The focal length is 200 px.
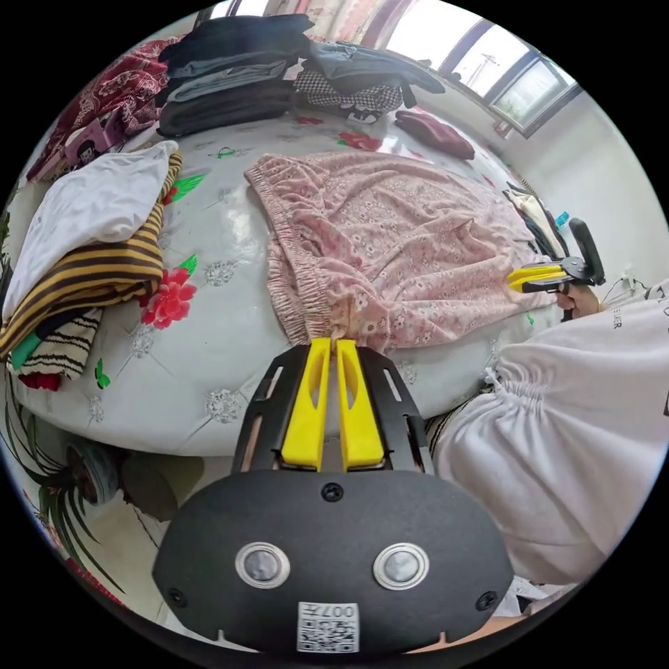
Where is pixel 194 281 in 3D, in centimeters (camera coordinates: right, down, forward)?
(-19.6, -8.1, 22.4)

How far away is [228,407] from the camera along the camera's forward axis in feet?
0.657

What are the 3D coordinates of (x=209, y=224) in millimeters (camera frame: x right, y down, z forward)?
(-204, -187, 244)

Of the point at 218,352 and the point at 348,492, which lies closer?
the point at 348,492

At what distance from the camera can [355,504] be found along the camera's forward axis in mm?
43

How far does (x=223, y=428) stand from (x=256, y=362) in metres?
0.090

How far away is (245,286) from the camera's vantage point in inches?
9.45

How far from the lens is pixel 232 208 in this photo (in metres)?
0.260

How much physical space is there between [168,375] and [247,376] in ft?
0.350

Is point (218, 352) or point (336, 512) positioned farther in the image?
point (218, 352)

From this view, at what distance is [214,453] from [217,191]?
428 mm

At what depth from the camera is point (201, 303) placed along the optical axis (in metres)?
0.220

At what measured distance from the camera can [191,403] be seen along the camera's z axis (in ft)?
0.620

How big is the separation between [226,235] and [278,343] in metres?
0.191

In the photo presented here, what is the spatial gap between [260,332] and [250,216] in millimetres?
200

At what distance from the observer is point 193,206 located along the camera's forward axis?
0.242 m

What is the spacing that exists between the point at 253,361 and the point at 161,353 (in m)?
0.128

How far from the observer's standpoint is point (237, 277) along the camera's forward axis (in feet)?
0.789

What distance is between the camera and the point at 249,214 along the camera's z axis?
0.869 feet

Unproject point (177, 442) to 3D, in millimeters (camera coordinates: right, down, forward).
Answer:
(-204, 132, 181)

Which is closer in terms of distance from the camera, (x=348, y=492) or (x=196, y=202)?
(x=348, y=492)
